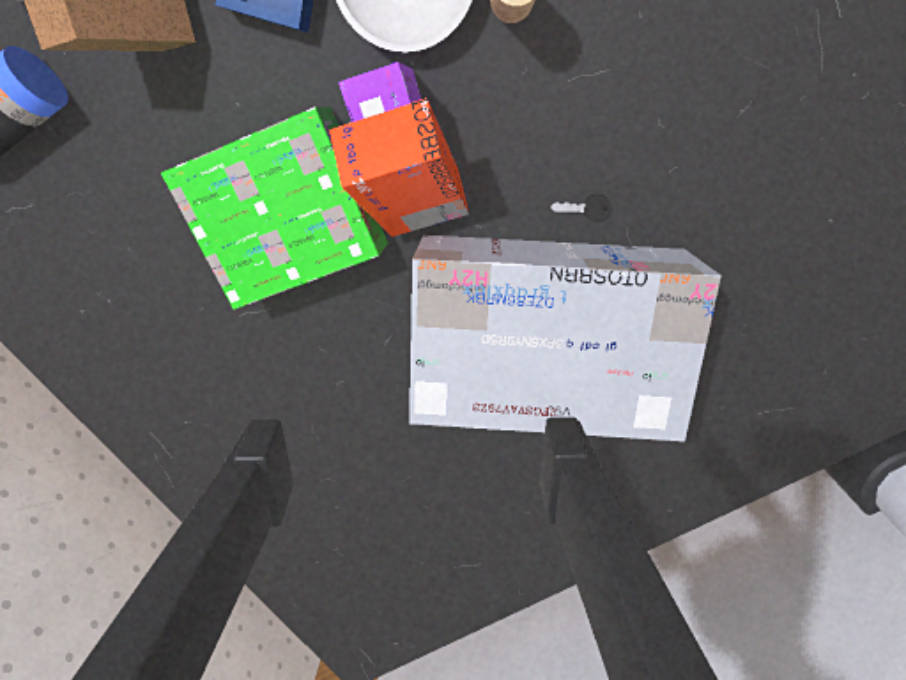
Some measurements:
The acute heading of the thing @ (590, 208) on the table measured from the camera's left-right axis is 1°.
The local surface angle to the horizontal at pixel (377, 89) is 0°.
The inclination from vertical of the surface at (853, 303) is 90°.
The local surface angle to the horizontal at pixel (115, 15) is 66°.
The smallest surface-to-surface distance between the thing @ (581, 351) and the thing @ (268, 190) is 3 cm.
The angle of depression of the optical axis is 68°.
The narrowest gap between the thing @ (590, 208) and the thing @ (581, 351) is 2 cm.
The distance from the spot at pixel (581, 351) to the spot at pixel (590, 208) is 12 cm.
